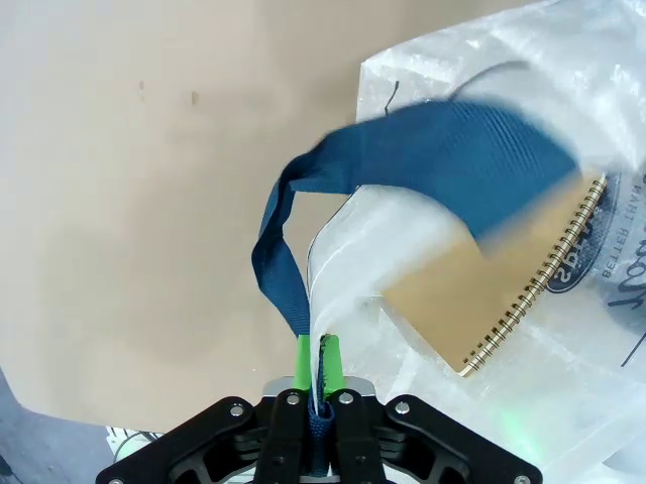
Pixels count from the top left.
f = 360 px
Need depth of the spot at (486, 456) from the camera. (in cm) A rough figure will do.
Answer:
That's 8 cm.
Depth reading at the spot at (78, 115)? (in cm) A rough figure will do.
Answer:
Somewhere near 30 cm.
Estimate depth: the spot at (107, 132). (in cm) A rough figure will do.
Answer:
Approximately 31 cm.
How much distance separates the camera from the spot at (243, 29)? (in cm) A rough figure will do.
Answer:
I'd say 30 cm.
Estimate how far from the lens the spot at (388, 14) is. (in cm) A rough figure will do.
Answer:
It's 31 cm away.
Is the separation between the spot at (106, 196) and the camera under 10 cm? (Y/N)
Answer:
N.
